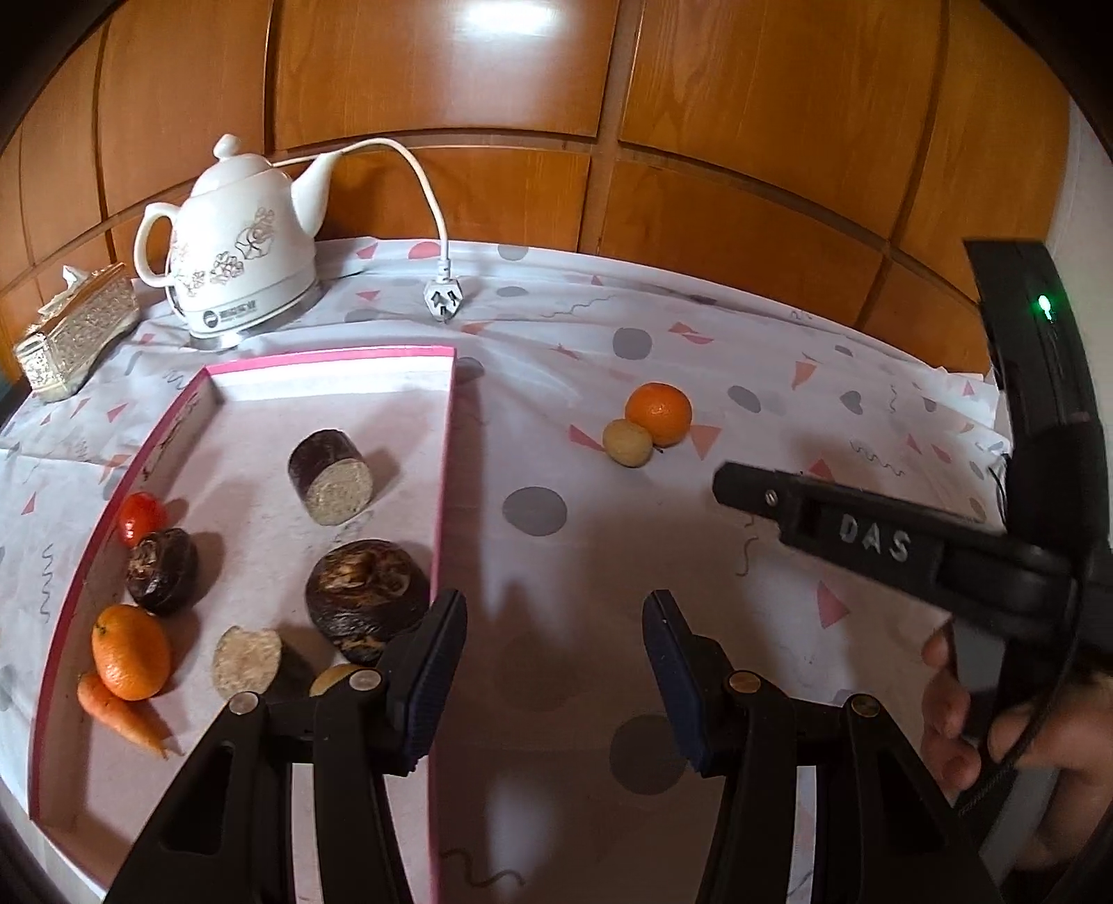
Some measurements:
Operator: State whether the pink tray at <214, 456> lies to the right or left of the orange at <659, 406> as seen in the image.
Robot: left
Operator: Considering only width, is the orange at <659, 406> narrow enough to pass between fingers opened to 0.7 in? Return a boolean.
Robot: false
